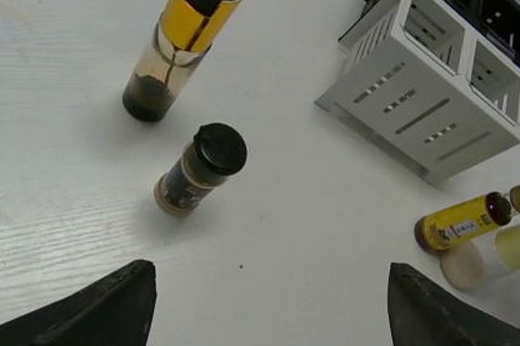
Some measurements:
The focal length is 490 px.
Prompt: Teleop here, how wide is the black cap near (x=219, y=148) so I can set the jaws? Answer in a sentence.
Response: The true width of the black cap near (x=219, y=148) is 0.040 m.

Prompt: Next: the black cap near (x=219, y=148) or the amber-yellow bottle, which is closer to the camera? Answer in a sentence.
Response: Of the black cap near (x=219, y=148) and the amber-yellow bottle, the one in front from the camera's view is the black cap.

